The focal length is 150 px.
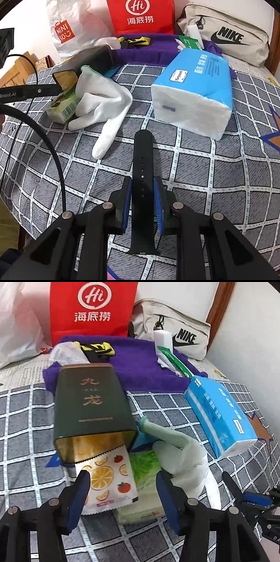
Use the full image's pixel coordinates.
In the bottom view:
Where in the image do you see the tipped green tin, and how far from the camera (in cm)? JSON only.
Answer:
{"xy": [91, 403], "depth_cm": 13.8}

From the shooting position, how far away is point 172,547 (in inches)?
4.69

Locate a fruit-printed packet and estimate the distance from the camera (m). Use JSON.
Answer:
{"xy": [109, 480], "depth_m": 0.127}

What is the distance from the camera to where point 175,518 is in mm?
68

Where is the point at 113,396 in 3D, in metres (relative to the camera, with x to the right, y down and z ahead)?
(-0.027, -0.027, 0.154)

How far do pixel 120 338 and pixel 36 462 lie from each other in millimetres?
371

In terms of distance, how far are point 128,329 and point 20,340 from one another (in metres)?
0.34

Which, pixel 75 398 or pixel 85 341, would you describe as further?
pixel 85 341

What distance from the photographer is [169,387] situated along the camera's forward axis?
286mm

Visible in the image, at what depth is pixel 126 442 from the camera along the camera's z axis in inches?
5.81

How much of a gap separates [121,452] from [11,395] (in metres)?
0.21

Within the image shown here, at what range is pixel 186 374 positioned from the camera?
31.8cm

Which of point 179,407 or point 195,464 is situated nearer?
point 195,464

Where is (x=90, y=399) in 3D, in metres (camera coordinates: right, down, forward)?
(-0.050, -0.023, 0.141)

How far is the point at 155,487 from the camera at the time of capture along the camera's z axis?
0.436ft

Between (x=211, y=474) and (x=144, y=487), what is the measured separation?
112mm

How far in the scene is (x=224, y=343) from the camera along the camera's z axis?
608 millimetres

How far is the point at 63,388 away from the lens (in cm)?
14.3
